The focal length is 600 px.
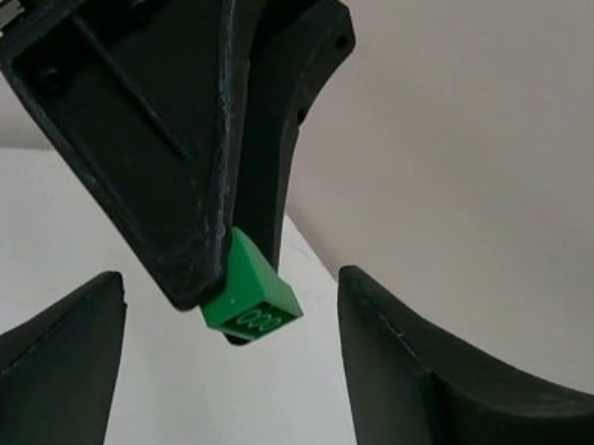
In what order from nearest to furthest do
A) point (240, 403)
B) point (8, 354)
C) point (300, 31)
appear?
point (8, 354) → point (300, 31) → point (240, 403)

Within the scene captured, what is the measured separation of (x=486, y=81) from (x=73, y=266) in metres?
0.52

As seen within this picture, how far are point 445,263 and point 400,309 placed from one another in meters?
0.67

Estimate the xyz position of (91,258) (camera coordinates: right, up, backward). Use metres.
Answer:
(-0.236, -0.042, -0.675)

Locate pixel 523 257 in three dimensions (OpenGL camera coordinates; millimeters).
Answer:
(250, -38, -685)

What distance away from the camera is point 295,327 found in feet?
2.44

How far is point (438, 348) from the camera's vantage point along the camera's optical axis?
9.5 cm

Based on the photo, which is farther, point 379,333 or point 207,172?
point 207,172

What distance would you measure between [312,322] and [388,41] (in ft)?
1.29

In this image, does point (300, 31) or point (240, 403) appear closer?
point (300, 31)

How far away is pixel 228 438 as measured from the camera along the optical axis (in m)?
0.58

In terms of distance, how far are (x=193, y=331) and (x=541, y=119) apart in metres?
0.45

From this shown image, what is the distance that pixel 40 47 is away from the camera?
149 millimetres

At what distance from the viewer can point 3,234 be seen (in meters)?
0.64

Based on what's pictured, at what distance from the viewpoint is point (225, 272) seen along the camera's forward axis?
13.9 cm

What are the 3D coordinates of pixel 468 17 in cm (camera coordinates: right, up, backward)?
(20.8, 25.0, -73.8)

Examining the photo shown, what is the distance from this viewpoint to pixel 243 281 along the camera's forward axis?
0.14 metres

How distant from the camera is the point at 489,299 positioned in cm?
71.4

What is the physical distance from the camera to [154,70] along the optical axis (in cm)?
15.4

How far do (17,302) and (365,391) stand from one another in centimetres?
55.3

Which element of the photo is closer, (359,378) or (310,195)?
(359,378)

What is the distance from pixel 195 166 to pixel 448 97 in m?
0.66

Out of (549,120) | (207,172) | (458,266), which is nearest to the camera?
(207,172)
